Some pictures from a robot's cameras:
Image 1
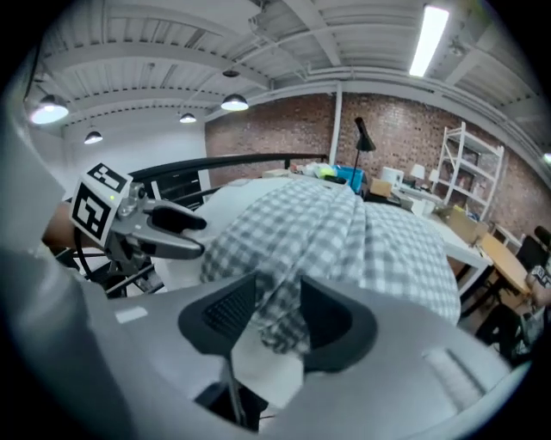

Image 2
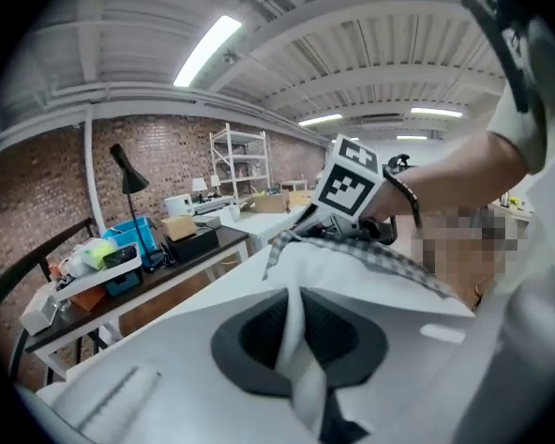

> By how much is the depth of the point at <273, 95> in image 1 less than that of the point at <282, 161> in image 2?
1.64 m
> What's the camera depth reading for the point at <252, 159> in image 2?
3.05 m
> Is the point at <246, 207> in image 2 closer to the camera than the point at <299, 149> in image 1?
yes
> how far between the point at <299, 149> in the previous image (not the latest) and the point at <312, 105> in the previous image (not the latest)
1.08 m
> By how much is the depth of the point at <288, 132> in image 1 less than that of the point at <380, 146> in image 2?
1.45 m
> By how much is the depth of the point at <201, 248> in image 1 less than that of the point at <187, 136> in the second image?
2.01 m
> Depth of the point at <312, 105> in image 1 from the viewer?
2.37 m
